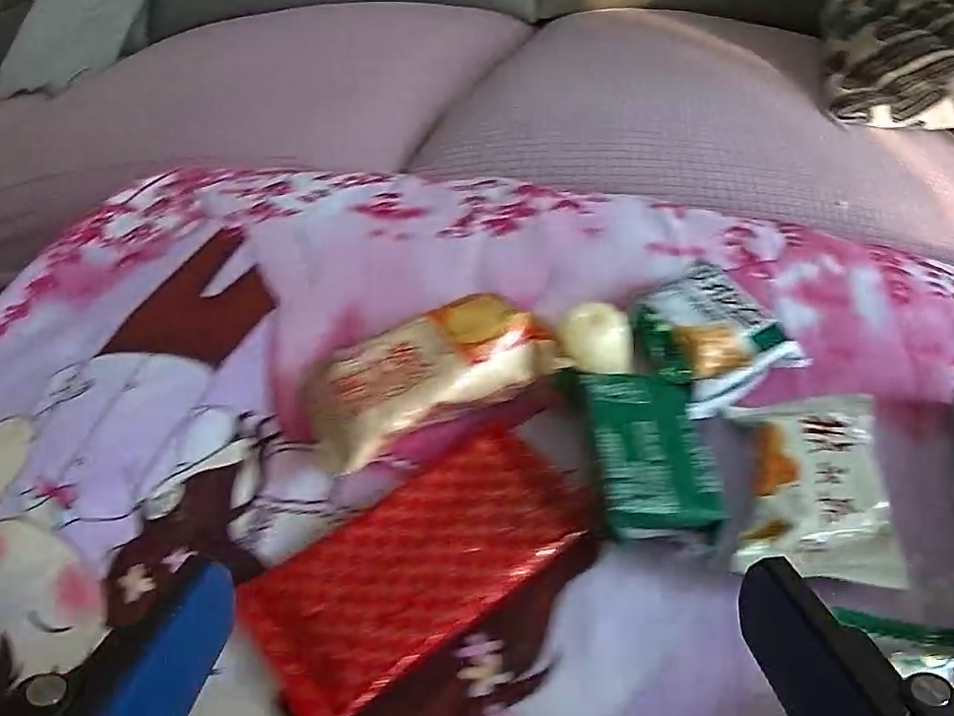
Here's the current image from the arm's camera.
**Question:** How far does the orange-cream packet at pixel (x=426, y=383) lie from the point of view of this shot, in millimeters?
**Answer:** The depth is 212 mm.

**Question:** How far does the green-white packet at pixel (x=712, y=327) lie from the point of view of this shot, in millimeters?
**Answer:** The depth is 236 mm.

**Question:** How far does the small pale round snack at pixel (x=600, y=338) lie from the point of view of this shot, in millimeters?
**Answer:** The depth is 229 mm.

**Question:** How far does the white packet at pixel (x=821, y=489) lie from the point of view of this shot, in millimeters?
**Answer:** The depth is 189 mm.

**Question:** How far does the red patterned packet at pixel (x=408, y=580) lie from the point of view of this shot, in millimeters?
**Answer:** The depth is 189 mm.

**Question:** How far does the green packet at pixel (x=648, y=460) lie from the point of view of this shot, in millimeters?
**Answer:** The depth is 191 mm.

